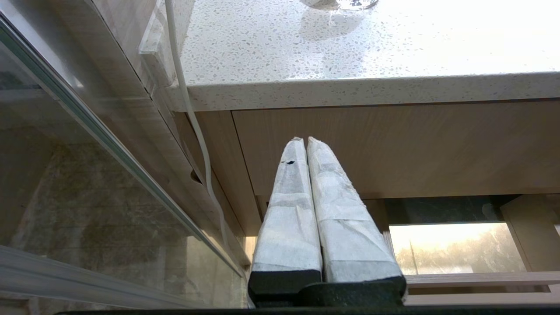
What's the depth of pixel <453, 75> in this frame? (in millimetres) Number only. 283
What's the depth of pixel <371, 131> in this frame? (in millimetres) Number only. 401
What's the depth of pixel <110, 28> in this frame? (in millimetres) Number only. 215
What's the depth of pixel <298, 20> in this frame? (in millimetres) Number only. 317
